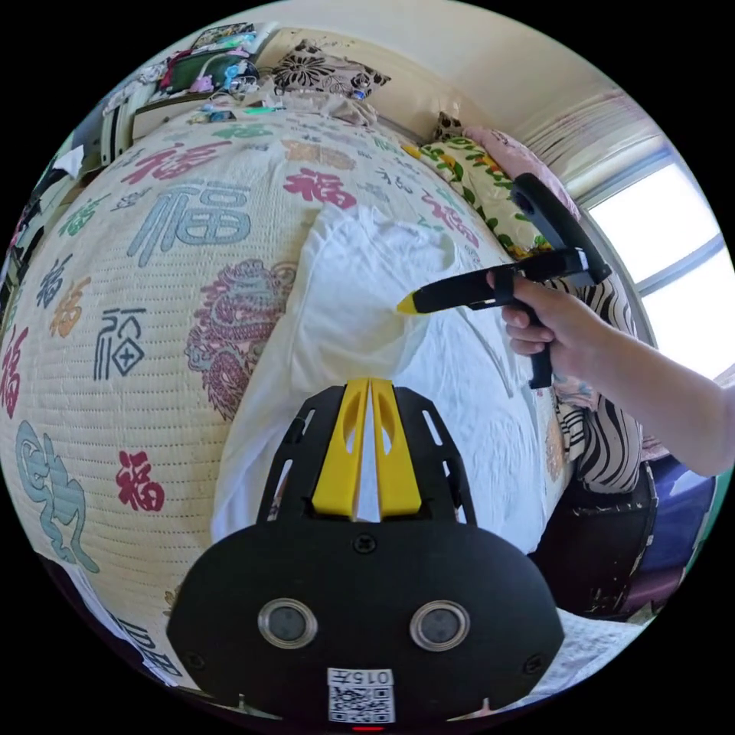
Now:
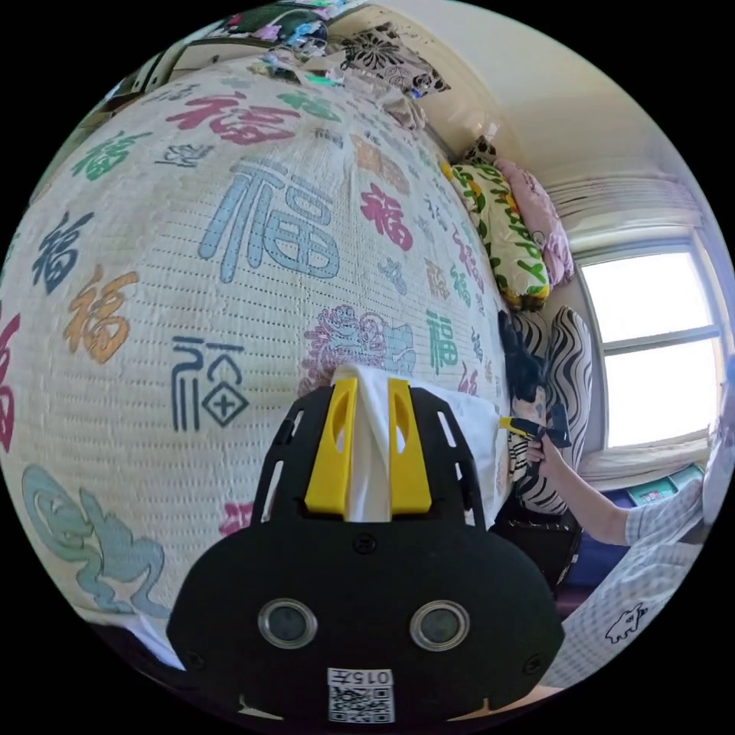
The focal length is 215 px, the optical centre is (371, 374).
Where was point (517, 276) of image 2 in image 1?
[519, 229]
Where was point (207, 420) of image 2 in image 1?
[114, 370]
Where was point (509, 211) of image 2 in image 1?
[490, 171]
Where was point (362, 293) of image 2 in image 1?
[276, 247]
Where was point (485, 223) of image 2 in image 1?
[470, 188]
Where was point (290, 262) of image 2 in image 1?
[197, 239]
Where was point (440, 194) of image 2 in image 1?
[404, 168]
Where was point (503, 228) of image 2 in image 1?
[489, 188]
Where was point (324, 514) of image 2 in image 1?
on the gripper
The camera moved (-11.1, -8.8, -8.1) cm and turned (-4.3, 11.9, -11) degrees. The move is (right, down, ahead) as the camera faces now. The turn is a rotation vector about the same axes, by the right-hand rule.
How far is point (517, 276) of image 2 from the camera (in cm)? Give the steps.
Same point in image 1: (519, 229)
Lens distortion: too large to triangulate
Estimated depth ≈ 88.7 cm
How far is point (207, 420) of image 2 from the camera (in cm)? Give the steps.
Same point in image 1: (114, 370)
Lens distortion: too large to triangulate
Estimated depth ≈ 13.2 cm
